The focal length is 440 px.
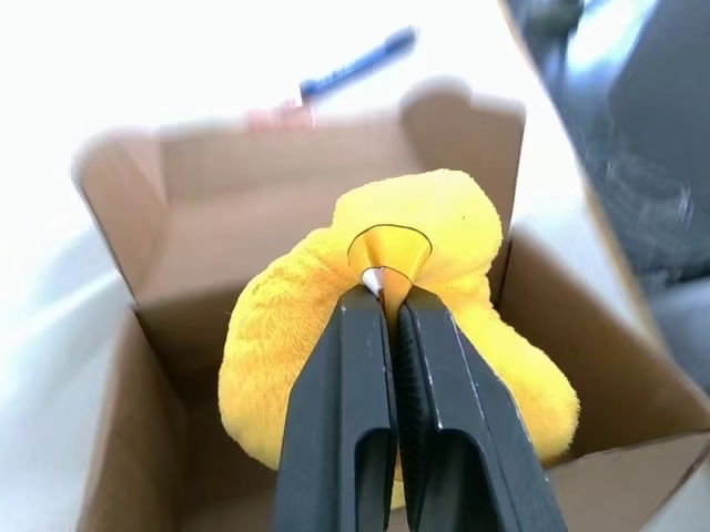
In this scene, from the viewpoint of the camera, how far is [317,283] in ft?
0.346

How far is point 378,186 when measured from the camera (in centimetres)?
11.5

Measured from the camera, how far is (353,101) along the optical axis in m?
0.327

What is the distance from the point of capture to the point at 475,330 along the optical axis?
10.7 cm

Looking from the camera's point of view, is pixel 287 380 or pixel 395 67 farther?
pixel 395 67

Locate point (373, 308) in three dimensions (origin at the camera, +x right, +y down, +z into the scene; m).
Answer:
(0.003, 0.007, 0.078)

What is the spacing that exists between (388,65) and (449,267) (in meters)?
0.296

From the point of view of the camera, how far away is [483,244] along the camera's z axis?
0.108 meters

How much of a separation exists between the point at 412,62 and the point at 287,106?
0.110m

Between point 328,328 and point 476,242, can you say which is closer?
point 328,328

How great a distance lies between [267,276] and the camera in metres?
0.114

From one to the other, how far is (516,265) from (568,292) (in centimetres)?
3.1

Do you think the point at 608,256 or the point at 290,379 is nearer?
the point at 290,379

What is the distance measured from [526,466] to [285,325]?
0.063 m

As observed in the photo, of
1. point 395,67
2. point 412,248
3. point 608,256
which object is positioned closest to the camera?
point 412,248

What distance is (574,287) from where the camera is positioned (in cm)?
16.7

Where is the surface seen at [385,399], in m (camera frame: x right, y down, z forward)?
(0.004, 0.018, 0.061)

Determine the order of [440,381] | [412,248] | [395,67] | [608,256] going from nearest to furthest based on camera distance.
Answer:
[440,381], [412,248], [608,256], [395,67]

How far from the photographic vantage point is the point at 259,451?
0.338 feet

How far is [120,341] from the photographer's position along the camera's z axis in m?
0.157

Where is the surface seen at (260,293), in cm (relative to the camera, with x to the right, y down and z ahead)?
(-2.3, 0.6, 11.1)

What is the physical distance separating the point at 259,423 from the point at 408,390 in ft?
0.157
